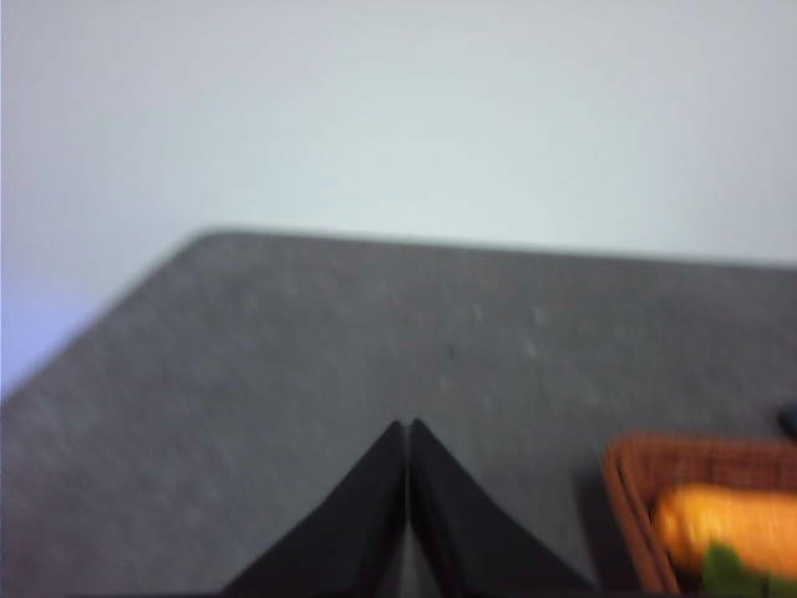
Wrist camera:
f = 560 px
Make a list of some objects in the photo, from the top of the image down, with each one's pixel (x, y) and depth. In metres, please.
brown basket: [638, 467]; 0.329 m
orange vegetable: [760, 526]; 0.290 m

